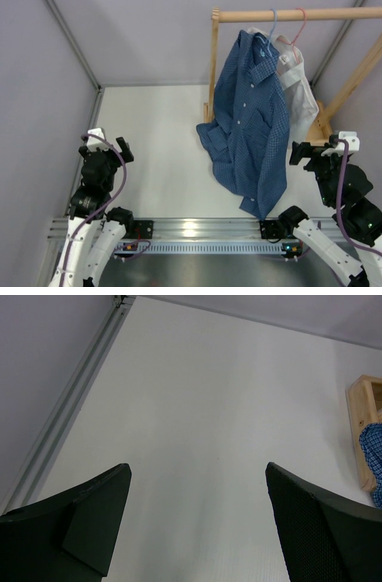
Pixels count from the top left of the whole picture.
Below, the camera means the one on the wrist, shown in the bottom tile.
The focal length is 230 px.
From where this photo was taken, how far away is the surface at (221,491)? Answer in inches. Around 15.4 inches.
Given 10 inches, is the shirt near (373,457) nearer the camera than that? Nope.
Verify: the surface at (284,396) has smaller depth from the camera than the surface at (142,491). Nope.
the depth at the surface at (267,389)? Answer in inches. Around 19.7 inches.
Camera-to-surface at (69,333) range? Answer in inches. Depth: 18.2 inches.
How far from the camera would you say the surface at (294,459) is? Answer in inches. It's roughly 17.0 inches from the lens.
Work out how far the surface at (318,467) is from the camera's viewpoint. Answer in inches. About 17.0 inches.
